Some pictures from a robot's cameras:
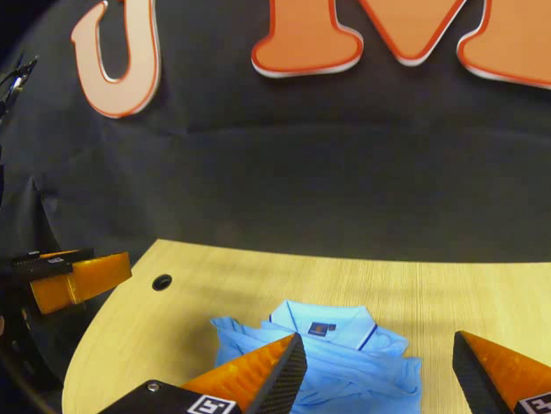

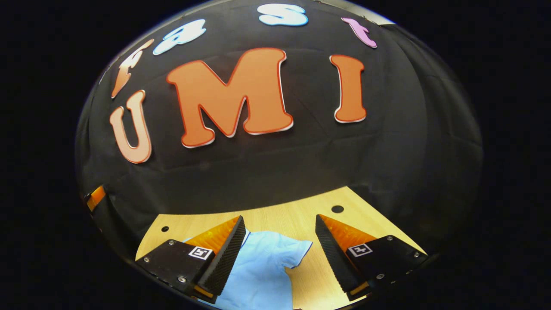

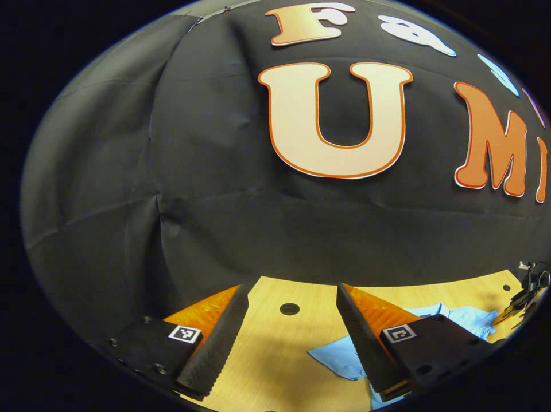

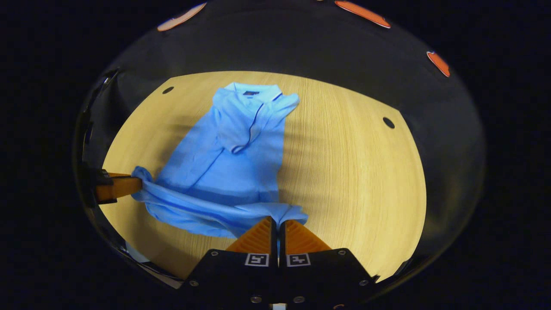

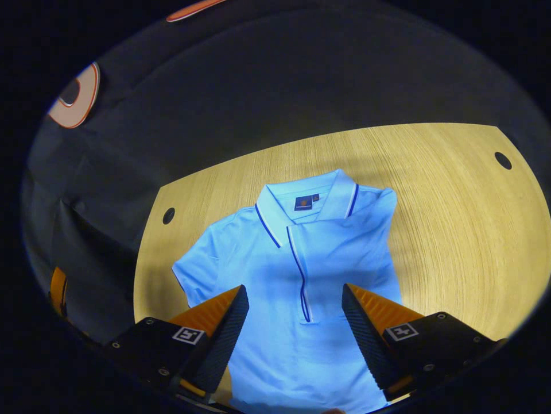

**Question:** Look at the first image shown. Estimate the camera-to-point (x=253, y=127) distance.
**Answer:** 14.8 inches

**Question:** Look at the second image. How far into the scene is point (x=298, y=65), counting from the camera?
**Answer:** 12.9 inches

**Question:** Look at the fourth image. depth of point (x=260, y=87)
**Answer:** 13.7 inches

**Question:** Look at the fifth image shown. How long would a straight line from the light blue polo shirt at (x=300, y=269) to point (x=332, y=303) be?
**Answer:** 2.7 inches

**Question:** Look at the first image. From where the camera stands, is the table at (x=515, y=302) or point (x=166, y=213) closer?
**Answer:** the table at (x=515, y=302)

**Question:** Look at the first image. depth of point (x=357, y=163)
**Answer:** 14.6 inches

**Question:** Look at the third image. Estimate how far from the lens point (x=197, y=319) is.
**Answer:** 3.5 inches

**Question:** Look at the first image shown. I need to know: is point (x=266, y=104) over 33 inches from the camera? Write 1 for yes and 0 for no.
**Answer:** 0

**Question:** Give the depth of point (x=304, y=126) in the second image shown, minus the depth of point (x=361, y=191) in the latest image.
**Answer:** 6.5 inches

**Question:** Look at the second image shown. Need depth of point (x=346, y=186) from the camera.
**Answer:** 23.3 inches

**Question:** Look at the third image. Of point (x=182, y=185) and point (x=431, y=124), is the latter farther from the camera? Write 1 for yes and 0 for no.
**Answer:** 0

